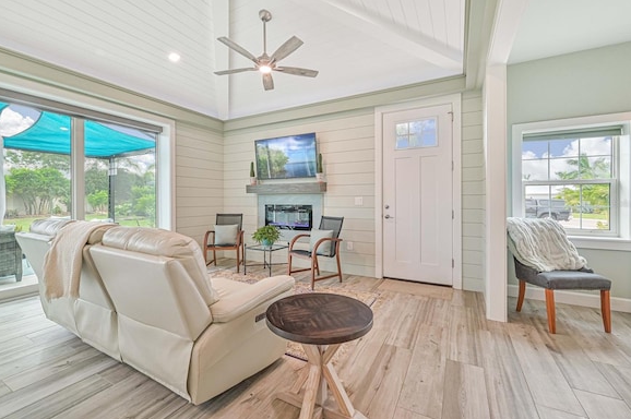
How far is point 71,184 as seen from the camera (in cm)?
349

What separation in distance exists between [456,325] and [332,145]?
2.92m

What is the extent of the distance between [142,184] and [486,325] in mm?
4835

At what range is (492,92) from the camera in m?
2.70

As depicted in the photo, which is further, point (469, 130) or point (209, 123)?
point (209, 123)

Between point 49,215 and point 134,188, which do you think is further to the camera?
point 134,188

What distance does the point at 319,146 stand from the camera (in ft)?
14.9

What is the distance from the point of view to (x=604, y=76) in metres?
2.99

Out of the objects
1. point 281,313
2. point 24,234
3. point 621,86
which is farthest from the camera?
point 621,86

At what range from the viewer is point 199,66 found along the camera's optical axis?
402 cm

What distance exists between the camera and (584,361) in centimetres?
210

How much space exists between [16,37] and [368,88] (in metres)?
4.04

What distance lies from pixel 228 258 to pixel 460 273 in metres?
3.86

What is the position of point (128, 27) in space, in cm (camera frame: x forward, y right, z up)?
(312, -216, 209)

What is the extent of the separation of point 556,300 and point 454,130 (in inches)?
86.9

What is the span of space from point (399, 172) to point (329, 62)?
1797 millimetres

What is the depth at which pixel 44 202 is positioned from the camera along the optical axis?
329 centimetres

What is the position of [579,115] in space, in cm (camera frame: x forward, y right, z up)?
(311, 278, 100)

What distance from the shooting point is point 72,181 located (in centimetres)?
349

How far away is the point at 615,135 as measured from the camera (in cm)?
308

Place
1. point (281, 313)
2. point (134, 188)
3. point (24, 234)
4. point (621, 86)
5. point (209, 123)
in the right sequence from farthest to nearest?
1. point (209, 123)
2. point (134, 188)
3. point (621, 86)
4. point (24, 234)
5. point (281, 313)

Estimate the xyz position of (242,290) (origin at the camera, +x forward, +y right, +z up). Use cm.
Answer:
(172, -45, -50)

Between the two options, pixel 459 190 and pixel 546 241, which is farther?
pixel 459 190
